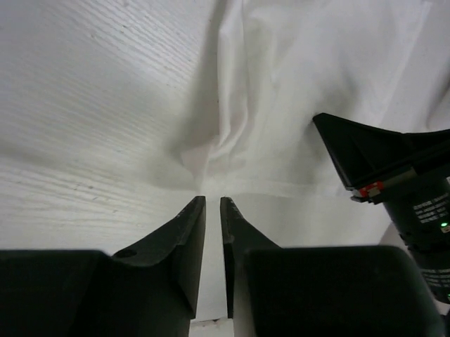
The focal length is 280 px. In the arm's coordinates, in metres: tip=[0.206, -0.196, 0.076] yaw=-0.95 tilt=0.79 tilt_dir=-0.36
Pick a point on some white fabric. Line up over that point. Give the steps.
White fabric: at (296, 59)
Going straight down, the gripper lands at: (154, 163)
Error right in the picture ≈ 0.145 m
Error up in the picture ≈ 0.061 m
Picture right, in the arm's axes = (cos(yaw), sin(yaw)) = (cos(-0.95), sin(-0.95)) = (0.582, -0.813)
Picture up, in the arm's axes = (-sin(yaw), cos(yaw)) = (0.813, 0.582)
Move = error right × picture right + error up × picture up = 0.145 × (0.582, -0.813) + 0.061 × (0.813, 0.582) = (0.134, -0.082) m
Target = tip + move = (0.206, -0.196) + (0.134, -0.082) = (0.340, -0.278) m
Distance to move = √(0.134² + (-0.082)²) = 0.157 m
Lined up before moving (within 0.02 m)? 0.157 ≥ 0.02, so no
